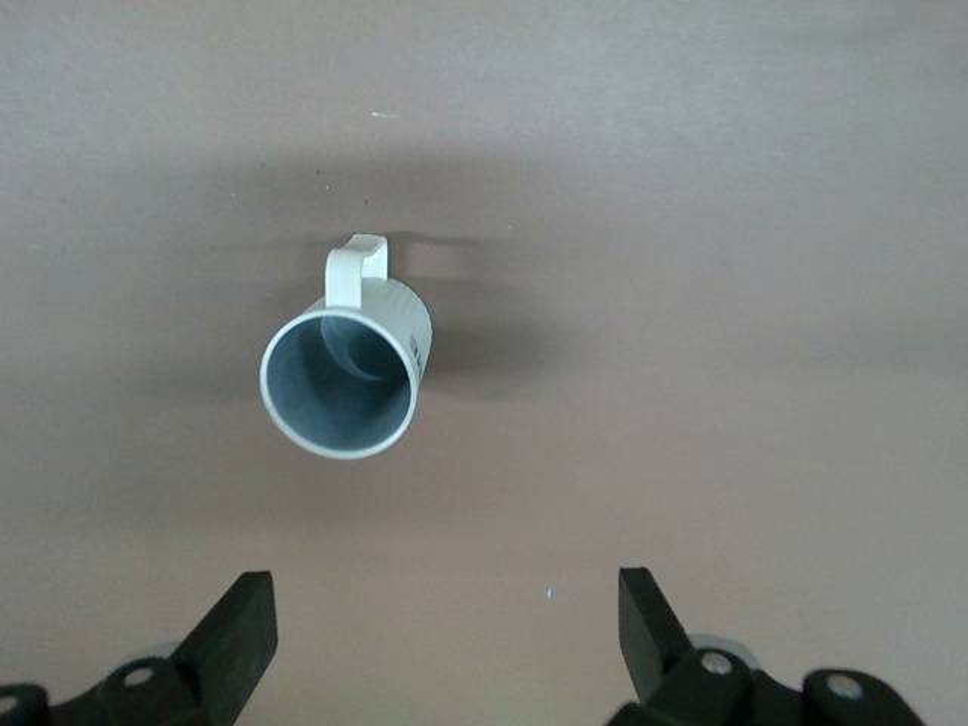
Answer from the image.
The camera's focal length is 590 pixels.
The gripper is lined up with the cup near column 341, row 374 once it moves 0.085 m left and 0.027 m up.
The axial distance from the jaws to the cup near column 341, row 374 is 0.232 m.
